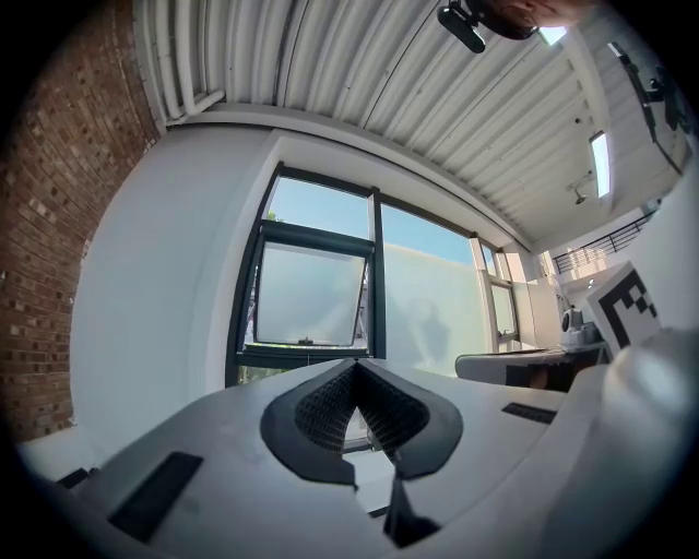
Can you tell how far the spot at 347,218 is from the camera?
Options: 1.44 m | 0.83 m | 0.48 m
1.44 m
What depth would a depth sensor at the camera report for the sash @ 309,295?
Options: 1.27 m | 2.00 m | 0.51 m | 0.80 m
1.27 m
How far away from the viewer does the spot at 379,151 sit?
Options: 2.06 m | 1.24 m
1.24 m
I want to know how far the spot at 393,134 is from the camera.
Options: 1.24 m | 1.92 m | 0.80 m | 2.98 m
1.24 m
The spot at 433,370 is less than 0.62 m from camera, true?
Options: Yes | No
No
